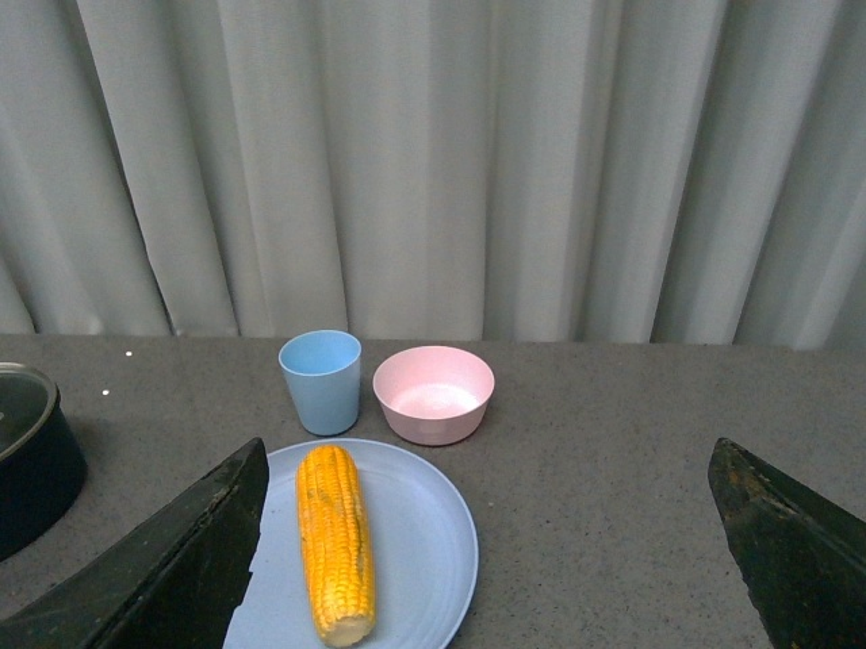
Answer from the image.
What's the sideways correction so the jaws line up with the corn at <332, 514>? Roughly is fine. Don't use digits. -> Left by eight centimetres.
How far must I push the gripper forward so the fingertips line up with the corn at <332, 514>? Roughly is fine. Don't use digits. -> Nineteen centimetres.
in gripper-cam coordinates, is the corn at <332, 514> an up move or a down move? -> Down.
